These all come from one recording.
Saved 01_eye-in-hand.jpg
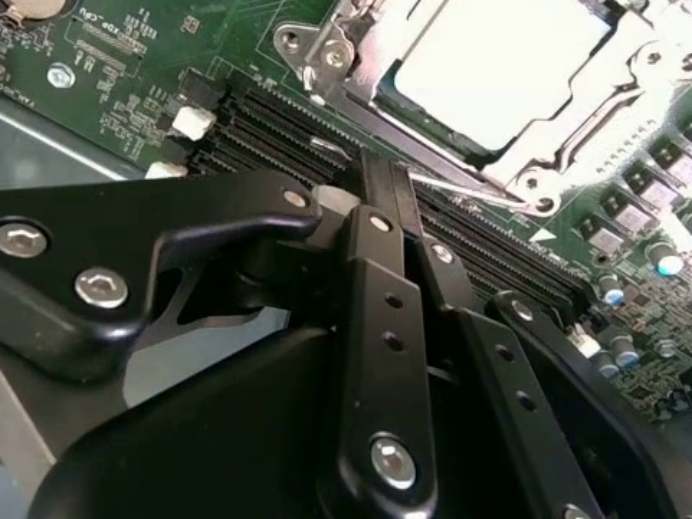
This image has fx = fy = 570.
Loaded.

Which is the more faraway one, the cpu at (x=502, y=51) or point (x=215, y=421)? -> The cpu at (x=502, y=51).
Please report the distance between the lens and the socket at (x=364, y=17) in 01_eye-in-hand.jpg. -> ~14.5 centimeters.
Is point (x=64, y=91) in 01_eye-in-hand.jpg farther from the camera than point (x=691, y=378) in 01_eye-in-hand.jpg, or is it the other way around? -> Point (x=691, y=378) in 01_eye-in-hand.jpg.
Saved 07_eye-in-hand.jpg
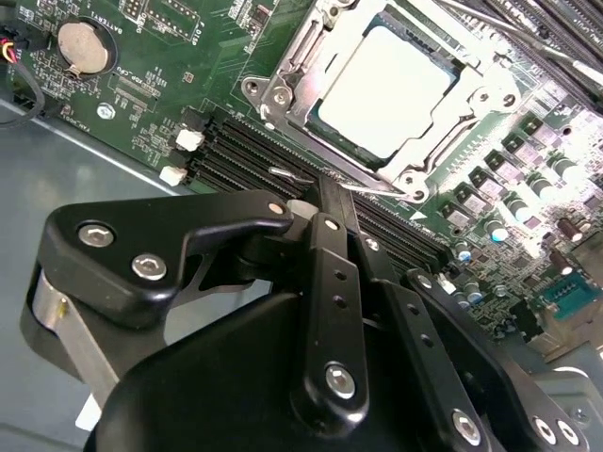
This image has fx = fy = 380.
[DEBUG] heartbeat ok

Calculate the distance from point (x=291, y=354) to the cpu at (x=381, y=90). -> ~11.7 centimeters.
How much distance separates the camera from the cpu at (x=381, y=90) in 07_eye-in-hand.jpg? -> ~15.1 centimeters.
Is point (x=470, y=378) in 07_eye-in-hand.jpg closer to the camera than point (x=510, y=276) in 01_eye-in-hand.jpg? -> Yep.
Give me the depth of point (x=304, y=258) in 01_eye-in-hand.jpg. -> ~11.0 centimeters.
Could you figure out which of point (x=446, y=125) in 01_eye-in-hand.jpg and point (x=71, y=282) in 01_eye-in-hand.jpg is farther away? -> Point (x=446, y=125) in 01_eye-in-hand.jpg.
